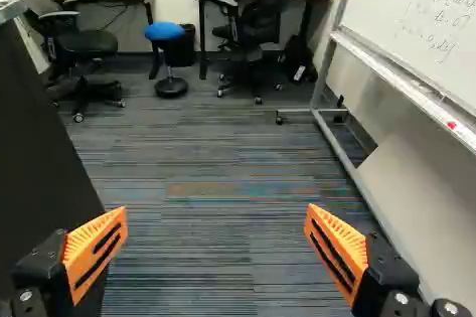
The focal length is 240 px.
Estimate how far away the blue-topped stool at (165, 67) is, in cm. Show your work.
Physical size ≈ 59.3 cm
Edges: (164, 22), (167, 96)
Size in pixels = √((167 − 164)² + (96 − 22)²) = 74 px
Distance from the camera = focal length × physical size ÷ size in pixels = 240 × 59.3 ÷ 74 = 192.3 cm
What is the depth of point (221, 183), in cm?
142.2
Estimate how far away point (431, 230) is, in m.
0.943
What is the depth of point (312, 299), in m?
0.951
